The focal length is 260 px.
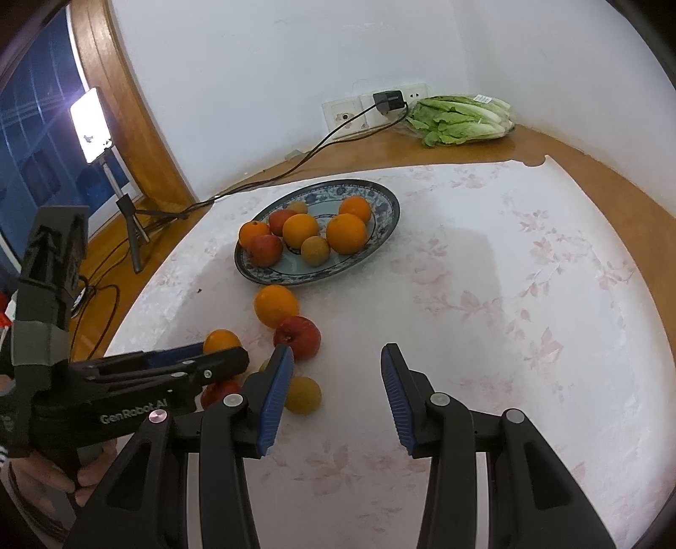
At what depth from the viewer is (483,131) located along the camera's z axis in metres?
0.33

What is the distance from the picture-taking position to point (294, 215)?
0.27 metres

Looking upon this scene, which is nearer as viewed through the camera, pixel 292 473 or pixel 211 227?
pixel 292 473

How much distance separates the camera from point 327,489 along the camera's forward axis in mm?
113

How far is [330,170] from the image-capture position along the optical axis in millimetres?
406

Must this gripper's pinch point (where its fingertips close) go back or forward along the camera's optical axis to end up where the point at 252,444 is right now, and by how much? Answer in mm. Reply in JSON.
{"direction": "back", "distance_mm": 67}

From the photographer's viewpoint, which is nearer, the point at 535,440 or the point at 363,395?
the point at 535,440

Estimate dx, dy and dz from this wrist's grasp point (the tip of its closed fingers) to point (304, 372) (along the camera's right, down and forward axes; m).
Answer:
(-0.024, 0.024, 0.040)

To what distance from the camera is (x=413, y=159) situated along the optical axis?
362mm

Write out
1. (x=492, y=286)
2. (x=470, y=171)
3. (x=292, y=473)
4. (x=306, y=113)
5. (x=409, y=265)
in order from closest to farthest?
(x=292, y=473)
(x=492, y=286)
(x=409, y=265)
(x=470, y=171)
(x=306, y=113)

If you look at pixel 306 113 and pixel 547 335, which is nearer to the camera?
pixel 547 335

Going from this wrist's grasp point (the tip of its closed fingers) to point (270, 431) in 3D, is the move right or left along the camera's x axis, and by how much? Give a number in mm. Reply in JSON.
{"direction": "left", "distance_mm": 23}

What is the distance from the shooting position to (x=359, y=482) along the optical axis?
0.367 feet

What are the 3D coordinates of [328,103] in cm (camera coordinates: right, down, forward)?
(-1.9, -38.5, 45.9)

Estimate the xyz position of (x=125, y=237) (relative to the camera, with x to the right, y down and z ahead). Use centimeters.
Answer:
(-49.3, -10.9, 45.0)

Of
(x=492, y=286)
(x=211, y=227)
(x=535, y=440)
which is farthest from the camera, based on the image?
(x=211, y=227)

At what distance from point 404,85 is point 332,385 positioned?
2.079ft

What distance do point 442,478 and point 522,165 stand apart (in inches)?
15.54

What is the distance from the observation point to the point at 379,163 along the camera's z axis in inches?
14.86

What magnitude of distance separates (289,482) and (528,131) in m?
0.69

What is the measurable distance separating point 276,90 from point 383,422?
570 millimetres

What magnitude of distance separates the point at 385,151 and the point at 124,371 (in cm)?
46.8

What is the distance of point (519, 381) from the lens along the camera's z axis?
0.12 meters

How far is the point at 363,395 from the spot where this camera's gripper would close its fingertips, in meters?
0.04

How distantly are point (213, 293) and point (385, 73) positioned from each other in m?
0.57

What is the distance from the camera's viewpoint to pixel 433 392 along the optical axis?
0.08 meters

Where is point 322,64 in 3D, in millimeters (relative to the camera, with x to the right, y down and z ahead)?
(-32, -457, 398)
